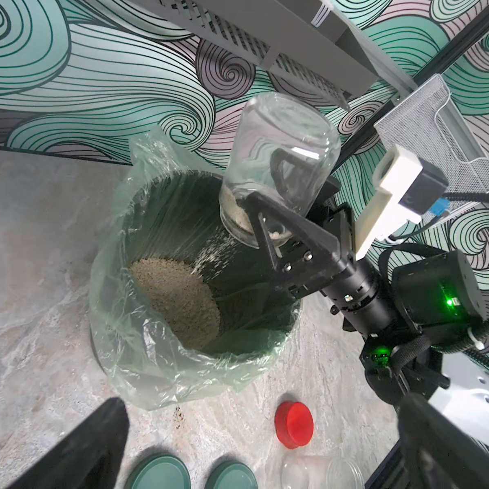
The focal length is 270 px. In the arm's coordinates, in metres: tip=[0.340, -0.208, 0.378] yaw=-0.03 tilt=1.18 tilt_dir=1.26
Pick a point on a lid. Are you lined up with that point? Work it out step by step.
Lid: pixel (160, 472)
Going straight down, the gripper lands at: (99, 444)
Error right in the image ≈ 0.082 m
Error up in the image ≈ -0.028 m
Image right, in the arm's axes = (cos(yaw), sin(yaw)) = (cos(-0.03), sin(-0.03)) = (1.000, -0.030)
Image up, in the arm's axes = (-sin(yaw), cos(yaw)) = (0.030, 1.000)
Move = error right * image right + error up * image up = 0.082 * (1.000, -0.030) + (-0.028) * (0.030, 1.000) = (0.081, -0.030) m
Goal = tip + move = (0.340, -0.208) + (0.081, -0.030) = (0.421, -0.238) m
Distance to move = sqrt(0.081^2 + (-0.030)^2) = 0.086 m
Lined up (within 0.02 m)? 0.086 >= 0.02, so no
